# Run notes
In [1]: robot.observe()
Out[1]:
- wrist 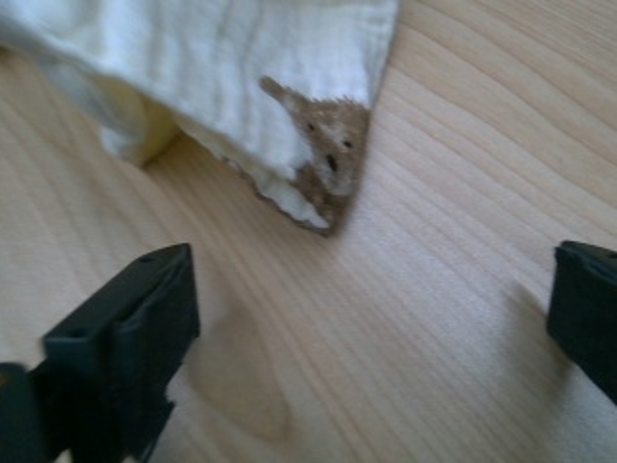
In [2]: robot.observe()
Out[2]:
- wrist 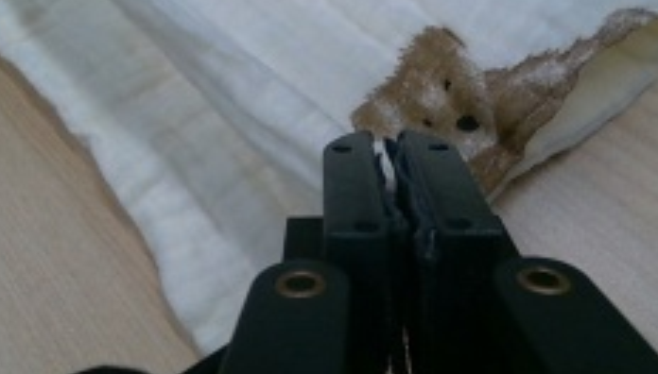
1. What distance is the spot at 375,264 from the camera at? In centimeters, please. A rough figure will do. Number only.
8
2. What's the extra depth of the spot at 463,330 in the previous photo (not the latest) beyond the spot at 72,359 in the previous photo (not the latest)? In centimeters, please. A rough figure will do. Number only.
4
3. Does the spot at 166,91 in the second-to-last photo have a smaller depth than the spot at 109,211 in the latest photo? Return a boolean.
true
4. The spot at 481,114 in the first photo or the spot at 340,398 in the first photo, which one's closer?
spot at 340,398 in the first photo
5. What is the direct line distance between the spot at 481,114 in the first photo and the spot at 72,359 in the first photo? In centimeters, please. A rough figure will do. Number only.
12
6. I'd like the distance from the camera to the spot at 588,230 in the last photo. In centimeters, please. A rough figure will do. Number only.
14
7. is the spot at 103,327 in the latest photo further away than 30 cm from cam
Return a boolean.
false
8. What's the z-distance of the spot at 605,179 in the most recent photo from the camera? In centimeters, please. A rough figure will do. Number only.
15
